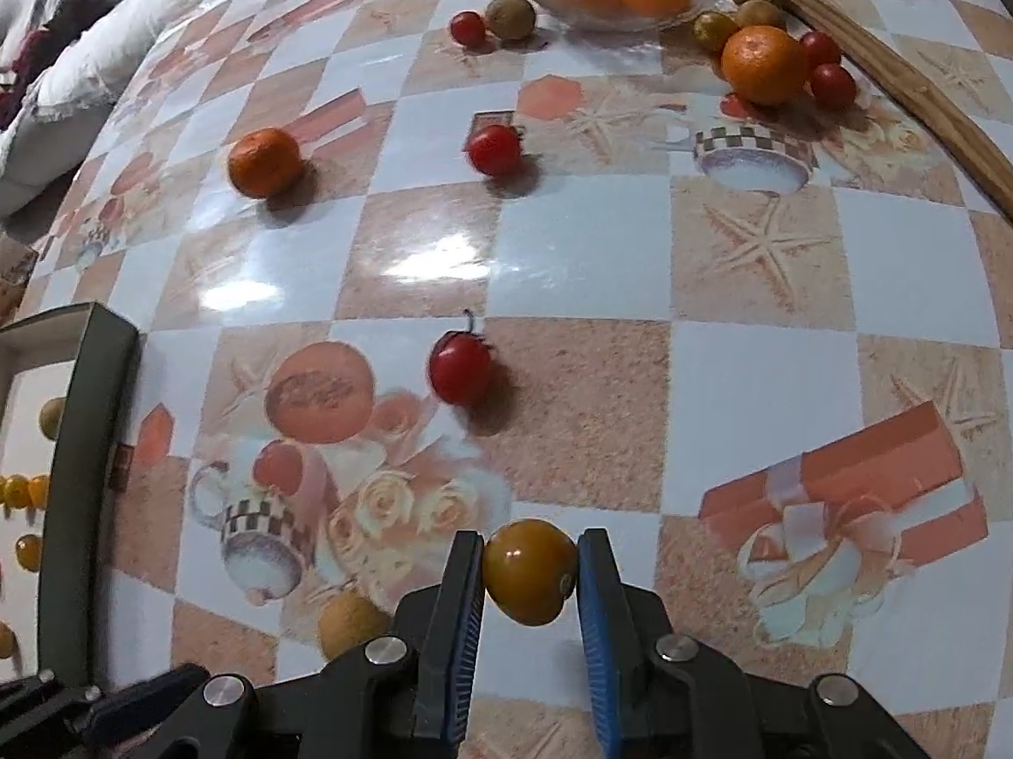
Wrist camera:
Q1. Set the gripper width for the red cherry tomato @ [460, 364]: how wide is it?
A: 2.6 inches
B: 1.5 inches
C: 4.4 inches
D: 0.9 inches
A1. D

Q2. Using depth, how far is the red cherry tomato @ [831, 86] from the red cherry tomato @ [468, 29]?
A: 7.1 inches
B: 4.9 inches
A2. A

